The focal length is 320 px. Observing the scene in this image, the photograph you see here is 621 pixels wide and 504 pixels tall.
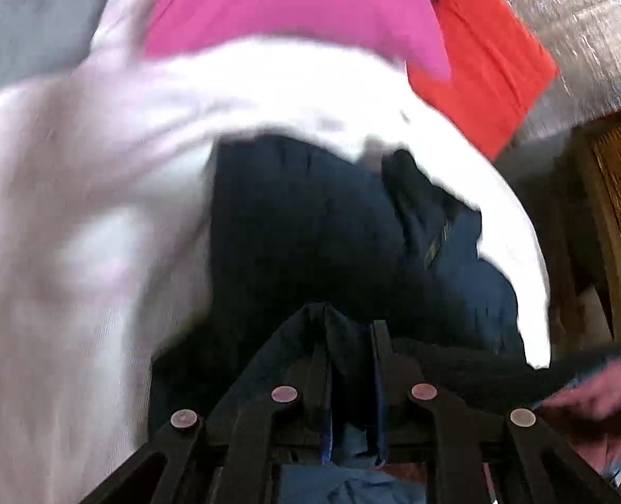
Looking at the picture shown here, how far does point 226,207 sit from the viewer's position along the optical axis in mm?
250

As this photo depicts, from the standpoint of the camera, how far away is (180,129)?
259mm

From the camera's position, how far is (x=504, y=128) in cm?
66.1

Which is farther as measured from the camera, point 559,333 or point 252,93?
point 559,333

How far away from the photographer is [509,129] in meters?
0.673

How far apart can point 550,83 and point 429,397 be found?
3.311ft

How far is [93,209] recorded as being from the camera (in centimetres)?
20.2

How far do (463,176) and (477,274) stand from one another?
23.7 cm

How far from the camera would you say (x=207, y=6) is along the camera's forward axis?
182 millimetres

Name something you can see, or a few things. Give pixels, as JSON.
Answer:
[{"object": "navy jacket", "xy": [306, 234]}]

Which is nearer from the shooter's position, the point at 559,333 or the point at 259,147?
the point at 259,147

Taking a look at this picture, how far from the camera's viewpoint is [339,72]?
0.354 meters

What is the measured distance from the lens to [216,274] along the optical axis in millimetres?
234

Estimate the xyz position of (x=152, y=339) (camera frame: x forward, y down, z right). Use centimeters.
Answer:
(20.4, 6.2, -11.4)

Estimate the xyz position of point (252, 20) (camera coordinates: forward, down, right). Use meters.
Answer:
(0.212, -0.188, -0.053)

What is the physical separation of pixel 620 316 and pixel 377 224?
2.379ft

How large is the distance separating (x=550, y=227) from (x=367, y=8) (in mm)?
1122

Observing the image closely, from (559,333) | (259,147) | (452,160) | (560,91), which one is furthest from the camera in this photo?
(559,333)
